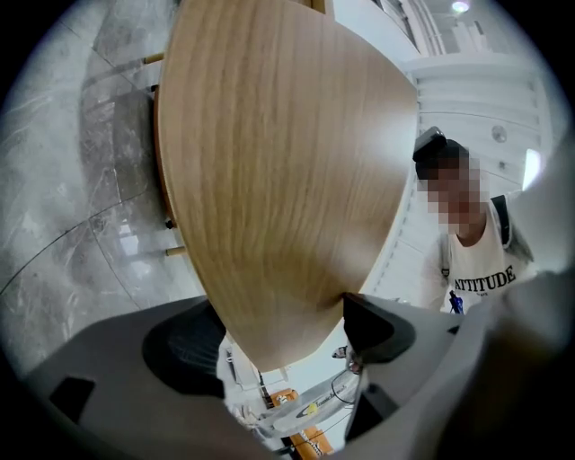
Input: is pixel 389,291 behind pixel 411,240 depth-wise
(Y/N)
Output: Y
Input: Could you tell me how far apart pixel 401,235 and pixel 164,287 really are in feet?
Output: Looks like 9.9 ft.
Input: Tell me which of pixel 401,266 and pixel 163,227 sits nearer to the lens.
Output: Pixel 163,227 is closest.
